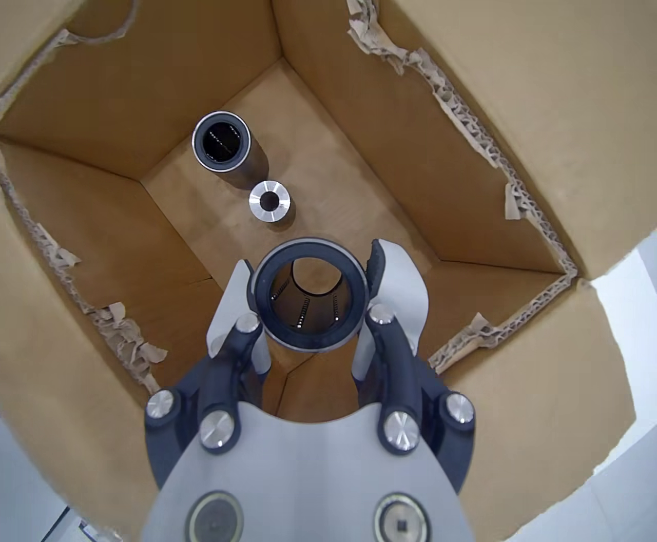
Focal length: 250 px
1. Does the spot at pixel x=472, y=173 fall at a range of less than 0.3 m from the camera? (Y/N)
Y.
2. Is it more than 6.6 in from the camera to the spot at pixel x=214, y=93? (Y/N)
Y.
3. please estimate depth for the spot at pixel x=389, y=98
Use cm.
~15.5 cm.
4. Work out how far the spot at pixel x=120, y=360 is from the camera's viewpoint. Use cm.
~13.4 cm.
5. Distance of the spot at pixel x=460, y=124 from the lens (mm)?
~118 mm.
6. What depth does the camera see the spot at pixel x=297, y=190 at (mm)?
~270 mm.
